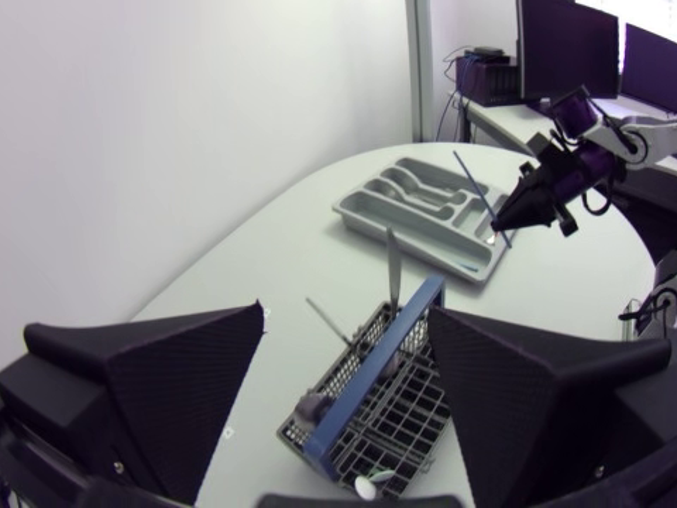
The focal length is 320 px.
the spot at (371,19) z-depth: 905 mm
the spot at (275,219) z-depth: 792 mm
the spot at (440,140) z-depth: 1572 mm
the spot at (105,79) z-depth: 405 mm
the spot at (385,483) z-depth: 241 mm
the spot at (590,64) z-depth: 889 mm
